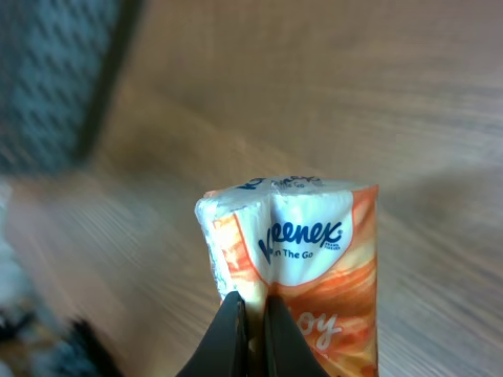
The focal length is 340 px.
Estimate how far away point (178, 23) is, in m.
0.434
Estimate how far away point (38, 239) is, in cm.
63.1
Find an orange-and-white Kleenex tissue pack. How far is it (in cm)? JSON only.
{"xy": [288, 225], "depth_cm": 9.4}
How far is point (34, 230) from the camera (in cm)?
64.2
